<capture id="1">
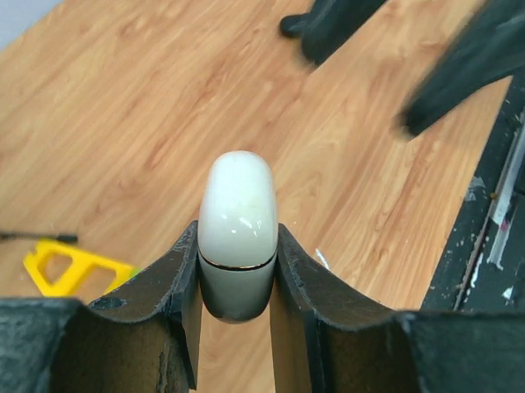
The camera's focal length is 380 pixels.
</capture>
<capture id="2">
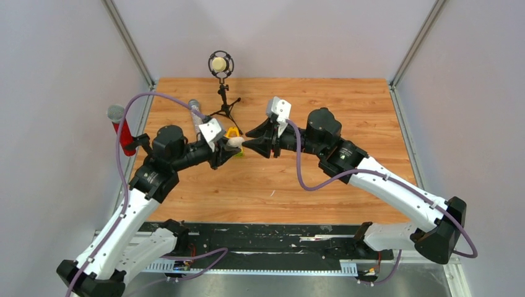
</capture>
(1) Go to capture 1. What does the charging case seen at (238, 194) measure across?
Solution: 2.1 cm.
